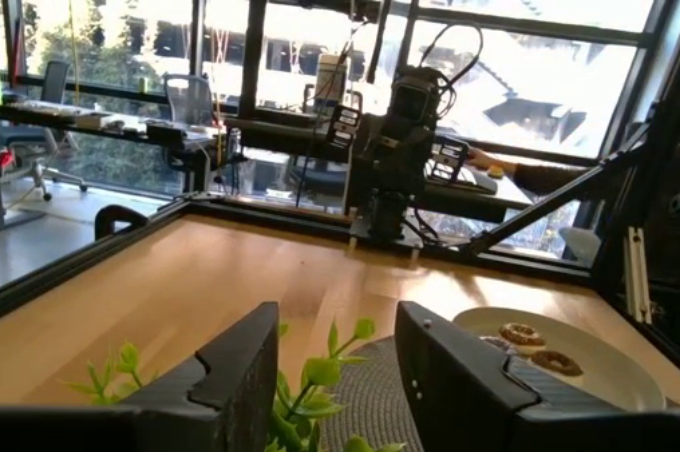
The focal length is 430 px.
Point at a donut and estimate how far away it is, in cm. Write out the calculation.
Location: (517, 333)
Opposite edges: (507, 324), (537, 349)
Apparent size = √((537 - 507)² + (349 - 324)²) = 39 px
Physical size ≈ 4.1 cm
Depth = focal length · physical size / apparent size = 430 · 4.1 / 39 = 45.2 cm
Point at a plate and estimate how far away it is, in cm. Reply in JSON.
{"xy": [621, 383], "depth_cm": 43.2}
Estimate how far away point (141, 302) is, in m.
0.477
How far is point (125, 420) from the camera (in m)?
0.033
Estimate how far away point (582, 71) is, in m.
2.548
